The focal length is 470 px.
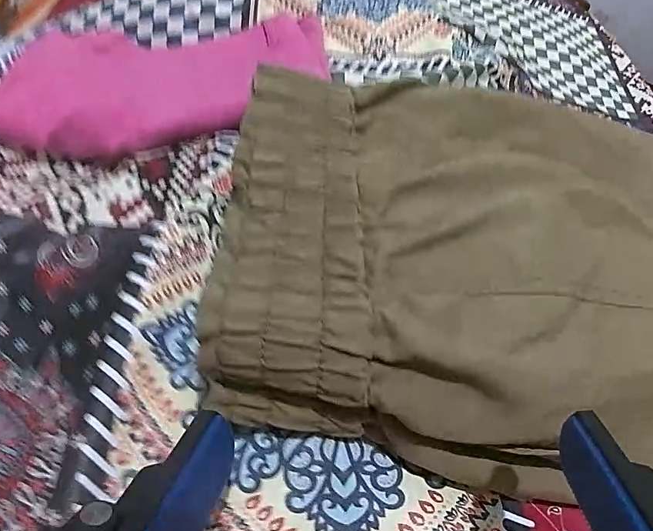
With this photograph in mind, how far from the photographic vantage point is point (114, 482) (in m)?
0.13

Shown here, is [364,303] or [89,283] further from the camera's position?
[89,283]

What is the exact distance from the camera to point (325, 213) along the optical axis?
17.0cm

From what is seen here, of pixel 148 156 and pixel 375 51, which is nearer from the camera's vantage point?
pixel 148 156

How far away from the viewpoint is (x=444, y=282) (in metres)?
0.15

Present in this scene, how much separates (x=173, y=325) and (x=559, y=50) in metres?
0.51

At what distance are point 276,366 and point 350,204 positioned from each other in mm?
71

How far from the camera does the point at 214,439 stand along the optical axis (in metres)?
0.10

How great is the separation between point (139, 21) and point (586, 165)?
396 millimetres

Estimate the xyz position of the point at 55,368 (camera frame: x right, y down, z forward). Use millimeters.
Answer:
(-122, 43, 182)

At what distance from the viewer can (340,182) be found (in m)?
0.18

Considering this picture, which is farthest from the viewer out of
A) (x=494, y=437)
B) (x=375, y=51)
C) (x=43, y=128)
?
(x=375, y=51)

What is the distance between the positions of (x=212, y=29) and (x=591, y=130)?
12.99 inches

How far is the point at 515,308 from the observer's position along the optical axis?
0.15 metres

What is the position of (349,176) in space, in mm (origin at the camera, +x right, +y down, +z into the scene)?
(9, -35, 186)

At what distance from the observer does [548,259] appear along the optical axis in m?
0.17

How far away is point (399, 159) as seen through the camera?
8.70 inches

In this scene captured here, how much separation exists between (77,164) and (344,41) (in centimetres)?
22.6

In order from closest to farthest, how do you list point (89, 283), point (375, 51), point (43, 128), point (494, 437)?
1. point (494, 437)
2. point (89, 283)
3. point (43, 128)
4. point (375, 51)

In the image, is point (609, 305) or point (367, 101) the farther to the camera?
point (367, 101)

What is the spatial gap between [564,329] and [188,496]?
13.1 cm

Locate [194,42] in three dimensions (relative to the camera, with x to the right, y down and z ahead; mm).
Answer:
(-123, -198, 381)

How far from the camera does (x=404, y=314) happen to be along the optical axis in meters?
0.14
